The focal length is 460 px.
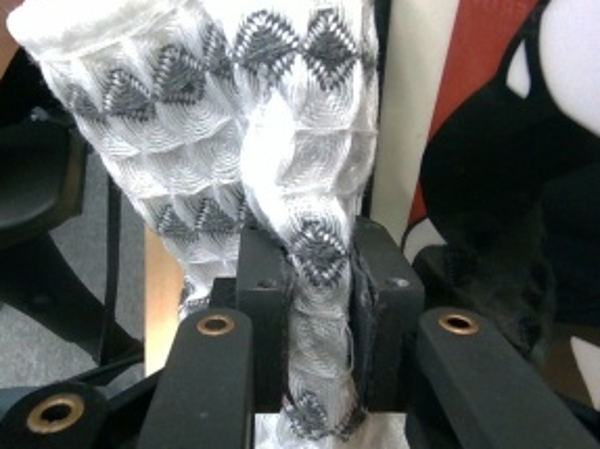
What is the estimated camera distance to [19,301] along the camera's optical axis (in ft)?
1.203

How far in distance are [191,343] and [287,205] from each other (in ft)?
0.103

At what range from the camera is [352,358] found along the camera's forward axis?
90 millimetres

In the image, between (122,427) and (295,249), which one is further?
(295,249)

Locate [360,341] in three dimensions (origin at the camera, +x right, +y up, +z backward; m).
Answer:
(0.011, -0.022, -0.085)

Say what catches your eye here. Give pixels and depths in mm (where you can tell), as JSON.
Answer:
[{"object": "sock", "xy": [228, 95], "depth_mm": 89}, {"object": "board", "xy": [477, 42]}]

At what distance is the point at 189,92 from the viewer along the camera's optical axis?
0.089 metres

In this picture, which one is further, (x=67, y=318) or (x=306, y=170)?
(x=67, y=318)

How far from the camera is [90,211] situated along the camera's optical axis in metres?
1.277

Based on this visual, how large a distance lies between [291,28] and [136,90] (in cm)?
3.3

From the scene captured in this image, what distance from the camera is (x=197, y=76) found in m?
0.088

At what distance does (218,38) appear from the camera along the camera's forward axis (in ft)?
0.276

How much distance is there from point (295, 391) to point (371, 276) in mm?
32

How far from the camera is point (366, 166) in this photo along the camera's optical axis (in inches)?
3.48

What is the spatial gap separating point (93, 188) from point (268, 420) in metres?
1.368

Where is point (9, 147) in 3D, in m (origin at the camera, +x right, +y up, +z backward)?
(-0.191, 0.051, -0.286)

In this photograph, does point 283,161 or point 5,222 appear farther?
point 5,222

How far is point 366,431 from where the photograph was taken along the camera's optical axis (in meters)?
0.104
